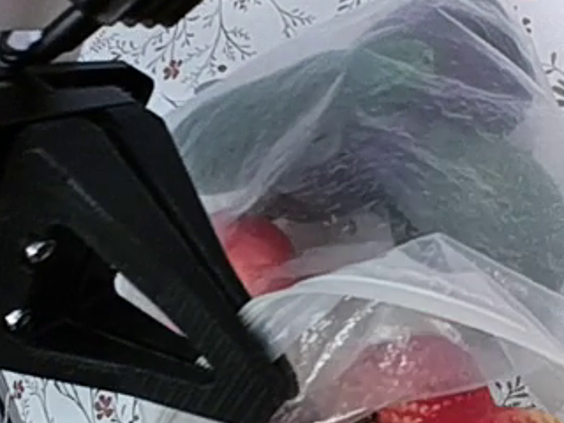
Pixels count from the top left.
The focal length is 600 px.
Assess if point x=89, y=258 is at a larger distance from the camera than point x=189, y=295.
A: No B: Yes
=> B
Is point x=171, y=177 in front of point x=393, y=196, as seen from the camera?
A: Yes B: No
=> A
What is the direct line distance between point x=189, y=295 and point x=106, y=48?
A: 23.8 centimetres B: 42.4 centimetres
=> B
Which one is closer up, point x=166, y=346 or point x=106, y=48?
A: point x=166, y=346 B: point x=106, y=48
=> A
